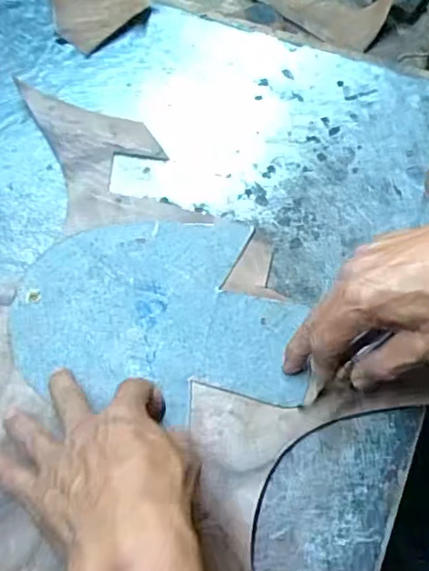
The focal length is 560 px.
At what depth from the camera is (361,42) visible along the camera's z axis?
595 millimetres

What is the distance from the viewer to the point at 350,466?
377 millimetres

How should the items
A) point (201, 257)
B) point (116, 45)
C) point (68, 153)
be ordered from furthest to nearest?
point (116, 45) > point (68, 153) > point (201, 257)

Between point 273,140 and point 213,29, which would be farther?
point 213,29

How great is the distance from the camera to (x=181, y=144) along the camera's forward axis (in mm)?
507

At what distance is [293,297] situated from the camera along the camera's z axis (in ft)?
1.43

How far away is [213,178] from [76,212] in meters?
0.12

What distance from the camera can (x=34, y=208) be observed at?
0.48 m

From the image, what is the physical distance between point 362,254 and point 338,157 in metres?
0.18

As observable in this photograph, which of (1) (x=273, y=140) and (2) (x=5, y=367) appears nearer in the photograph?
(2) (x=5, y=367)

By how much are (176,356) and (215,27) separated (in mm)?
374

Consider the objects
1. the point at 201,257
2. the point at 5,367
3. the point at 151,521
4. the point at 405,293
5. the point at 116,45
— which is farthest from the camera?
the point at 116,45

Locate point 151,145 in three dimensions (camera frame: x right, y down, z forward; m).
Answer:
(-0.057, -0.128, 0.506)

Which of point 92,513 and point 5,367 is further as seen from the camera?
point 5,367

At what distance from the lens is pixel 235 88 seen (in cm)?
54.1

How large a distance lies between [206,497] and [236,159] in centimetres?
28.5

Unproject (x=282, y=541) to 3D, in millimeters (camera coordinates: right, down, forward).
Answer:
(43, 159, 358)

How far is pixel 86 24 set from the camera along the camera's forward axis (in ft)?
1.92

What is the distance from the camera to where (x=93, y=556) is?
23.9 cm

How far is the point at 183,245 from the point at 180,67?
21.6cm

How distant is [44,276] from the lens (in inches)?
17.36

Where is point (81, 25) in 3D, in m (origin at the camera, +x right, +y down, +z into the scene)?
(-0.141, -0.277, 0.585)

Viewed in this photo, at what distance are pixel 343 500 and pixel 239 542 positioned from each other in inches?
2.82
